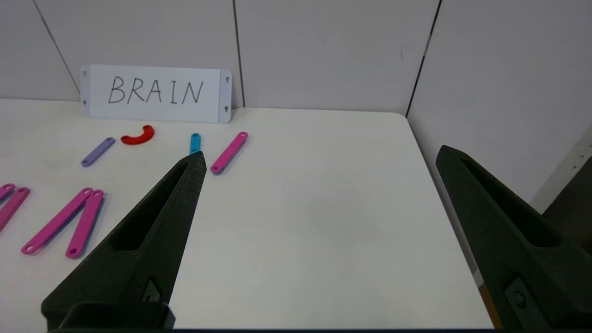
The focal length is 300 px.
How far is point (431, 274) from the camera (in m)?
0.415
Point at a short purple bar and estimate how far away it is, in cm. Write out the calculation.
Location: (97, 151)
Edge pixels: (83, 166), (113, 137)
Apparent size = √((113 − 83)² + (166 − 137)²) = 42 px
Physical size ≈ 8.4 cm
Distance from the camera = focal length × physical size / apparent size = 300 × 8.4 / 42 = 60.0 cm
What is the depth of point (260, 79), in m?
0.682
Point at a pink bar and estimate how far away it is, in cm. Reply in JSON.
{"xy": [228, 152], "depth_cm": 58.0}
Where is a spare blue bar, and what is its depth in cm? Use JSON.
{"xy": [194, 142], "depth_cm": 61.0}
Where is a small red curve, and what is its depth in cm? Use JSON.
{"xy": [140, 138], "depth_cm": 62.0}
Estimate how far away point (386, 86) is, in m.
0.686
